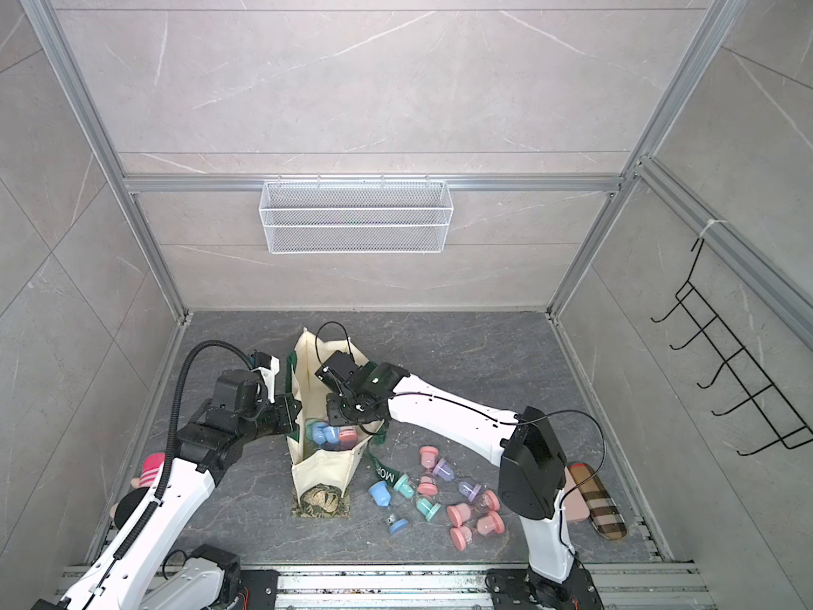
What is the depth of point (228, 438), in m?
0.54
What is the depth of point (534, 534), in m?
0.59
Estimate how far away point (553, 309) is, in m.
1.25
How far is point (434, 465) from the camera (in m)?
0.89
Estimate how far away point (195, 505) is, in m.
0.50
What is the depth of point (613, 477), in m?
0.90
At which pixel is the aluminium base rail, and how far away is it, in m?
(501, 597), 0.741 m
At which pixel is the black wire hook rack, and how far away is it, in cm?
(688, 297), 77.8 cm
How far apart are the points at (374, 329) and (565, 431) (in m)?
0.57
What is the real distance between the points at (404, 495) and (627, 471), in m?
0.56
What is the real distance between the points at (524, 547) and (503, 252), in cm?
74.5
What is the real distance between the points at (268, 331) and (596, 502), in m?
0.92
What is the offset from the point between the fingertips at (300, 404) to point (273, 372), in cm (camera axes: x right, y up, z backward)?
-4.0, 6.9, 7.7
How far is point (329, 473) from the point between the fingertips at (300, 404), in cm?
14.3
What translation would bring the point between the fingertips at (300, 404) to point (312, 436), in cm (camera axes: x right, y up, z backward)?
1.3, -9.0, -11.9
